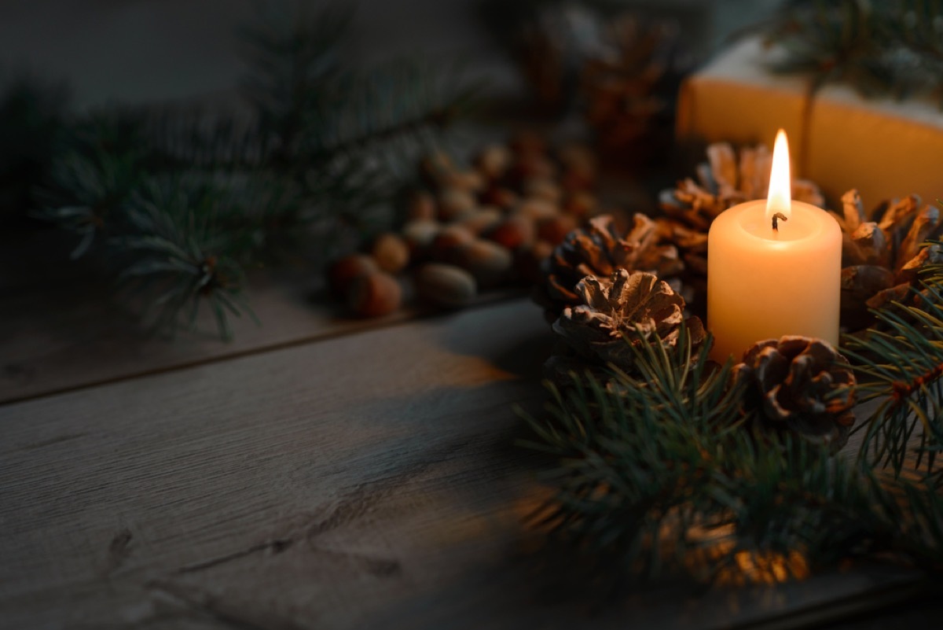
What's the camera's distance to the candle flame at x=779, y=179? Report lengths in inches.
roughly 20.0 inches

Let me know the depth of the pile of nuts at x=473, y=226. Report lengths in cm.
roughly 67.4 centimeters

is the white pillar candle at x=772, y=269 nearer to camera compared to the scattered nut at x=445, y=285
yes

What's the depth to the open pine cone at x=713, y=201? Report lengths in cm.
roughly 56.2 centimeters

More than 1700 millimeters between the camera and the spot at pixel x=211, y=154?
no

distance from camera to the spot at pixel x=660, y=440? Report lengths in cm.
roughly 47.4 centimeters

